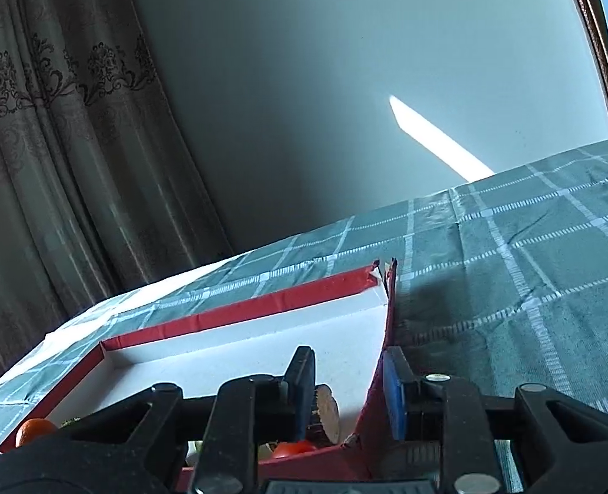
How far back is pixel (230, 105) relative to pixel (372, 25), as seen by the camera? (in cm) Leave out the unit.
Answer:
28.1
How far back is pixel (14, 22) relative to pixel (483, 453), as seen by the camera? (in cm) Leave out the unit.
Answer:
81.8
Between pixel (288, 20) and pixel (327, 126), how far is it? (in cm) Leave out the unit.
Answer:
31.4
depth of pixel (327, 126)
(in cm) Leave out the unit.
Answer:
114.2
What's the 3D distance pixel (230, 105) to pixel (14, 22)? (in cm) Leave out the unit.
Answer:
70.7
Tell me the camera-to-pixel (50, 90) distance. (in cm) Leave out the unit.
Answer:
98.4
